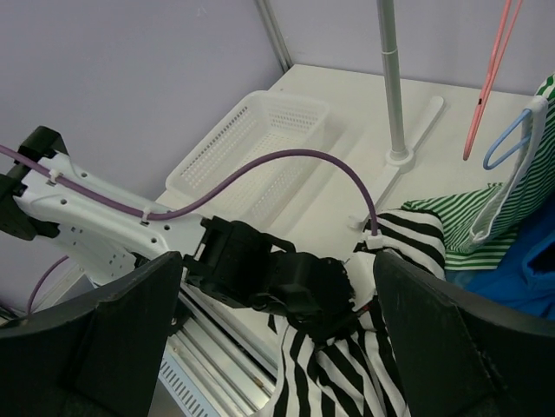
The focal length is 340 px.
What's the distance from my viewpoint to the spot at [290, 52]? Report lengths in centimeters. No need to be exact.
Answer: Approx. 108 centimetres
Can you tell me whether the spot at [225, 393] or the spot at [147, 349] is closer to the camera?
Answer: The spot at [147, 349]
How far does the spot at [253, 292] lie from the point of view of this shot? Report lengths in centimeters. No need to be exact.
Answer: Approx. 36 centimetres
Judge whether the spot at [418, 175] lies more than 39 centimetres away from the camera.
Answer: Yes
